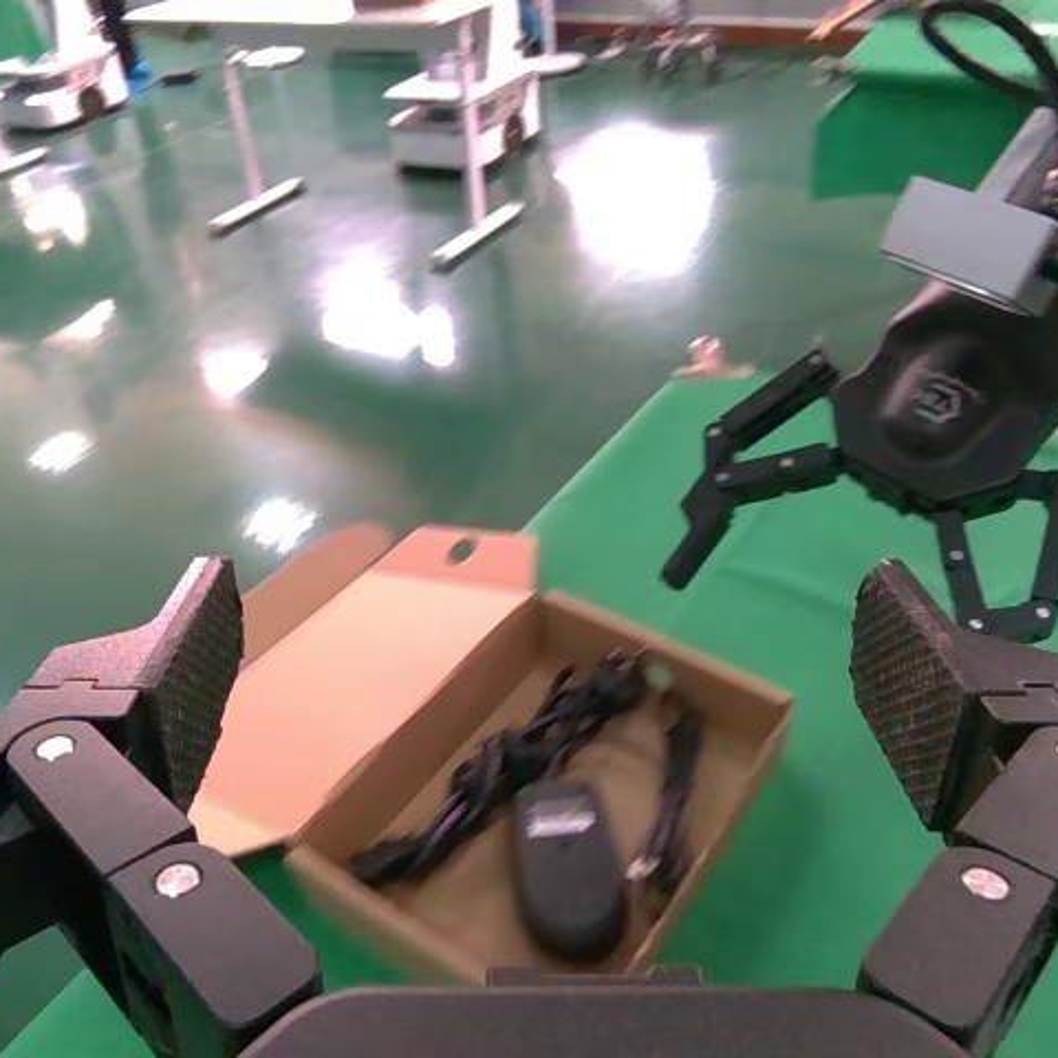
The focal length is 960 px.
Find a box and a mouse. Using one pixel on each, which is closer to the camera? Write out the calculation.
Box: pixel (730, 702), depth ≈ 57.9 cm
Mouse: pixel (569, 856), depth ≈ 50.2 cm
Depths: 50.2 < 57.9
Answer: mouse
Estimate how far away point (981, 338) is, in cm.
35.8
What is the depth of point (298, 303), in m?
3.117
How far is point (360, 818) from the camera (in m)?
0.542
